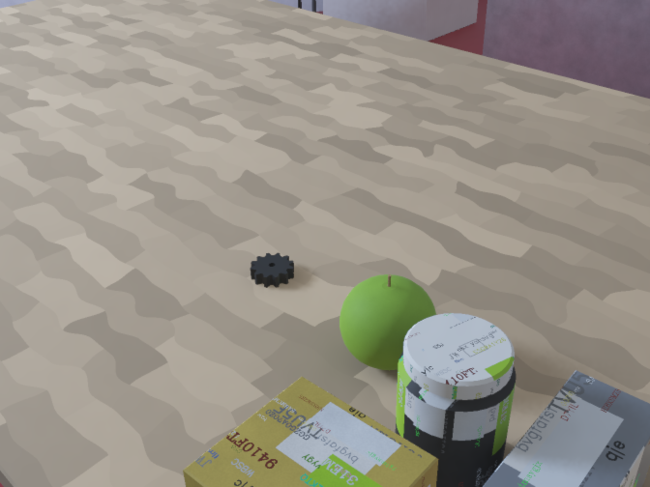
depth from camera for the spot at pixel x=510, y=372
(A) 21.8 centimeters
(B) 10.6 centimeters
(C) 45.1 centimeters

C

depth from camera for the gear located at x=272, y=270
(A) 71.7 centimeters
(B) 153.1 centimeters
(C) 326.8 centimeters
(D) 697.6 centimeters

A

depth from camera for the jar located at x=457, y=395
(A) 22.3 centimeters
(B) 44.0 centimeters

B

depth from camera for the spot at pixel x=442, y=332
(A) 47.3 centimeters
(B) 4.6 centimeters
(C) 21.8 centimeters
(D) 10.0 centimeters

A

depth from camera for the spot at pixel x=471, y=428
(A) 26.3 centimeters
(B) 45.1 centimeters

B

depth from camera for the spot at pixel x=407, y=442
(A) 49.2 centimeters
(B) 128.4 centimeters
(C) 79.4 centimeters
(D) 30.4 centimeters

D

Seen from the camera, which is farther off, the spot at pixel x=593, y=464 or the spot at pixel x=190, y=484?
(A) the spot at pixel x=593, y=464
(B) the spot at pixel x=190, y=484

A

